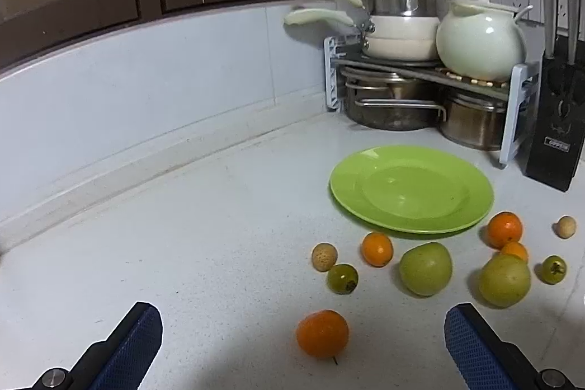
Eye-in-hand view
The orange located at (324, 334) measures 4.0 centimeters across.
The camera is separated from the white round pot located at (479, 36) by 41.4 centimeters.
